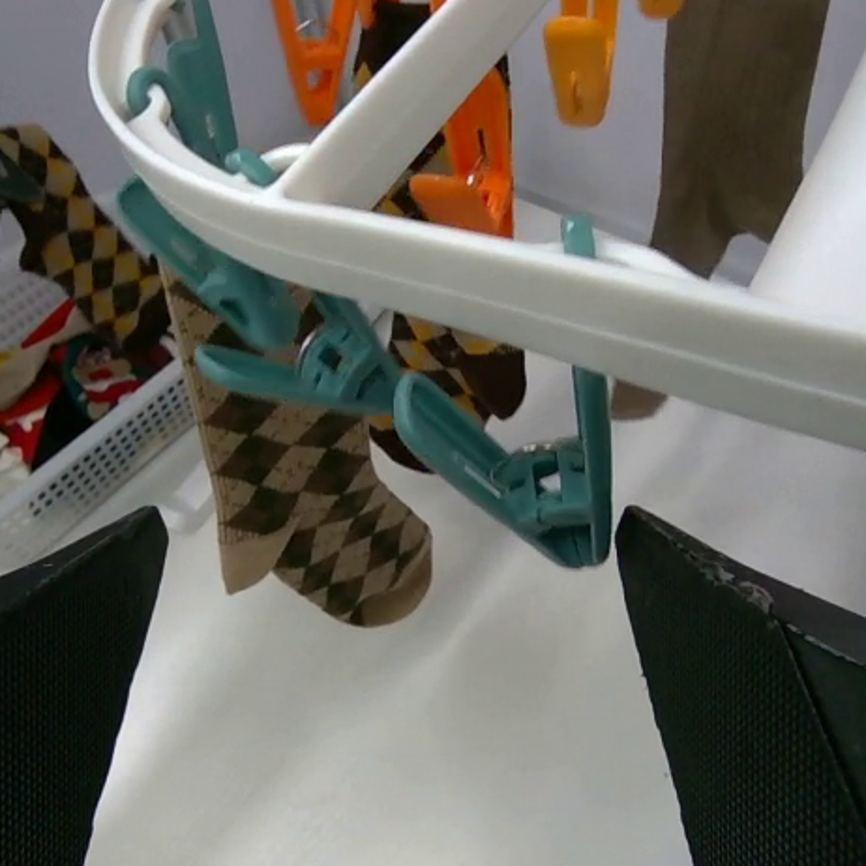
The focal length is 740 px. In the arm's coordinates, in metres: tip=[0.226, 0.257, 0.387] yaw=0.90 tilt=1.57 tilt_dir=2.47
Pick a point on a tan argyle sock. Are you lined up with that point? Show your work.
Tan argyle sock: at (304, 510)
Where the gripper would land, going straight down: (476, 857)
Error right in the image ≈ -0.062 m
Error up in the image ≈ 0.108 m
Image right, in the arm's axes = (cos(yaw), sin(yaw)) = (cos(0.90), sin(0.90)) = (0.622, 0.783)
Image up, in the arm's axes = (-sin(yaw), cos(yaw)) = (-0.783, 0.622)
Move = error right × image right + error up × image up = -0.062 × (0.622, 0.783) + 0.108 × (-0.783, 0.622) = (-0.123, 0.019) m
Goal = tip + move = (0.226, 0.257) + (-0.123, 0.019) = (0.103, 0.276) m
Distance to move = √((-0.123)² + 0.019²) = 0.124 m
Lined up (within 0.02 m)? 0.124 ≥ 0.02, so no
